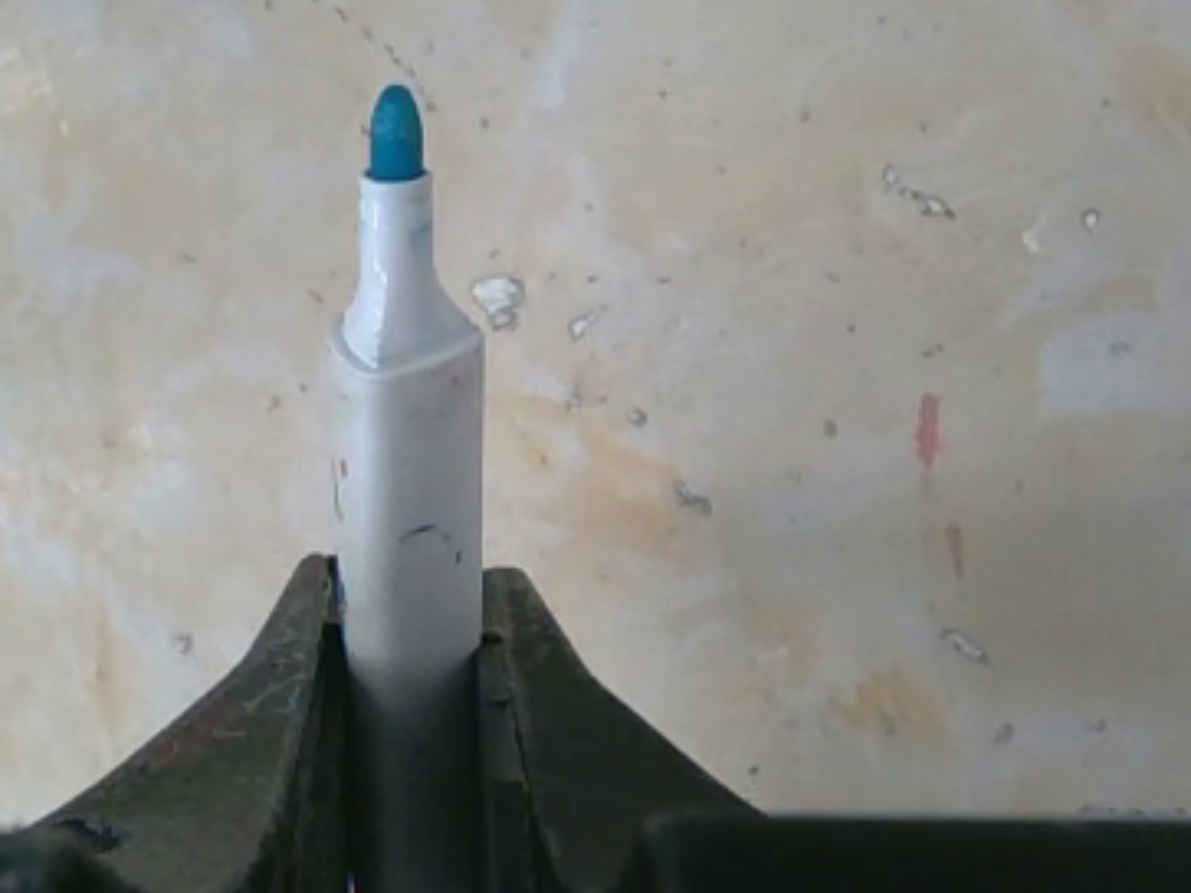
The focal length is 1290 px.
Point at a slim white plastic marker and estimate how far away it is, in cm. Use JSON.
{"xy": [411, 359], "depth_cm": 10.0}
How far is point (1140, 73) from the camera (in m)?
0.16
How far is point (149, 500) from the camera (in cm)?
23.9
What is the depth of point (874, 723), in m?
0.18
